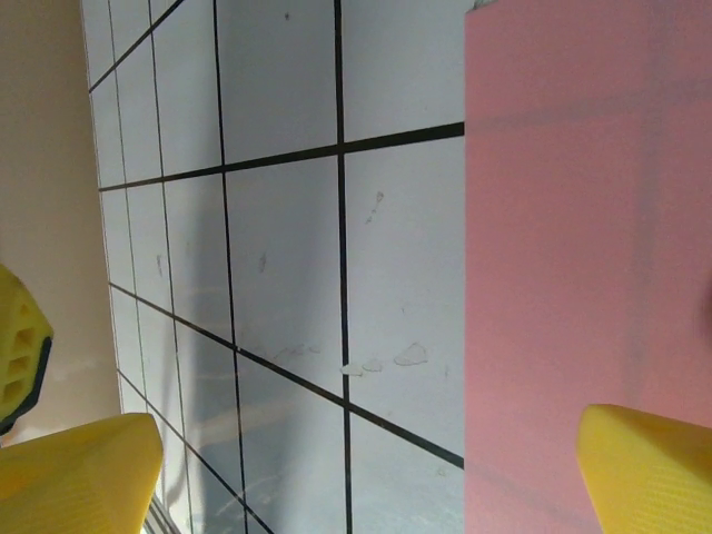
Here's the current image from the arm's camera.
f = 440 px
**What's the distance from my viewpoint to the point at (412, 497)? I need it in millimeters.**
154 mm

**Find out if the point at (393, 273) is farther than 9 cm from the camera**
Yes

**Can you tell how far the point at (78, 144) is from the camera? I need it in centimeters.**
49.7 cm

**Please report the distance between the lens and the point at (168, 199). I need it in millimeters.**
307 mm

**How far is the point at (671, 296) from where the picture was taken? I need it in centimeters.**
8.9 cm

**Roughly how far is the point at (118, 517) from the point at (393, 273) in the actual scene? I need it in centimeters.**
10.0 cm

